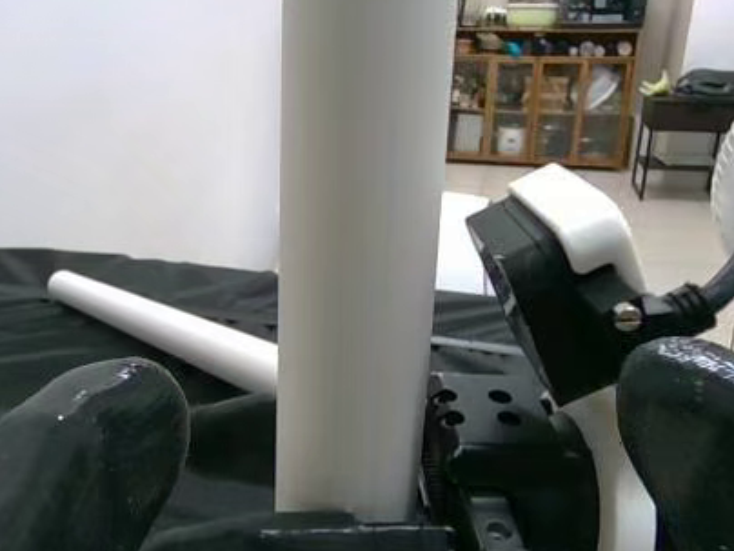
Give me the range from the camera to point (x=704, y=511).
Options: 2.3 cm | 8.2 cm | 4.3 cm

8.2 cm

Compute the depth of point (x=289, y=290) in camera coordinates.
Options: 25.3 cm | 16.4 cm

16.4 cm

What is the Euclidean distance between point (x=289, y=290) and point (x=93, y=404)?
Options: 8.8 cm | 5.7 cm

8.8 cm

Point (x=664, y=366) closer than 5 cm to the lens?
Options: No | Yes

No

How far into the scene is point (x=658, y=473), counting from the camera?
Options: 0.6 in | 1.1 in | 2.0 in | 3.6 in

3.6 in

